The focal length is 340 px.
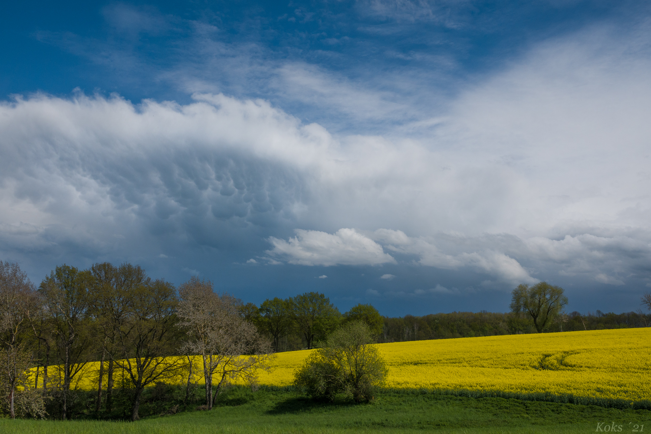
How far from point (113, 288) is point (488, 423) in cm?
3459

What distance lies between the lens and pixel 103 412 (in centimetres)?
3594

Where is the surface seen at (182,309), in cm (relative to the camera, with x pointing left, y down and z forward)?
(1399, 909, 3341)

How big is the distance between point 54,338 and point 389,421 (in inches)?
1311

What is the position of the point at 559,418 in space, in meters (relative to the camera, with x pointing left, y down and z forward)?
(-15.12, 13.04, 22.02)

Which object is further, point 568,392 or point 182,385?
point 182,385

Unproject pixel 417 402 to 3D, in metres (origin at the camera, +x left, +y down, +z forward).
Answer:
(-7.66, 15.45, 28.41)

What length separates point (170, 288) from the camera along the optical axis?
116 ft

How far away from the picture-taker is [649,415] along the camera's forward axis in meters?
20.6

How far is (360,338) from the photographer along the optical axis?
31734mm

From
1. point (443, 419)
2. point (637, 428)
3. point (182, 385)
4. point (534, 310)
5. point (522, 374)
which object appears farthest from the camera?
point (534, 310)

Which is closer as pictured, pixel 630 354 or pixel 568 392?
pixel 568 392

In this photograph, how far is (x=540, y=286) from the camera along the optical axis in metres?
79.0

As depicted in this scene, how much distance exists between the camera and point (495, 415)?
23922 millimetres

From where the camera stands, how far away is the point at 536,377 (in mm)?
30016

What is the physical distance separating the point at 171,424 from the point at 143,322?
17.7m

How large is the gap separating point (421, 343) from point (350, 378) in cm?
2901

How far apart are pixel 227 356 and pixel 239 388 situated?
5.20m

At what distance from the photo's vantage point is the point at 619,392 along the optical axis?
79.6ft

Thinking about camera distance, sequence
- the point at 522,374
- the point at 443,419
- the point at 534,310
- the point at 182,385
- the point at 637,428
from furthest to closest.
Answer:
the point at 534,310 → the point at 182,385 → the point at 522,374 → the point at 443,419 → the point at 637,428

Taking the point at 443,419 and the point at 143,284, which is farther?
the point at 143,284

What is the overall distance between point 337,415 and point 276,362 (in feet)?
82.7

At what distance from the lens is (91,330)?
33.4 meters
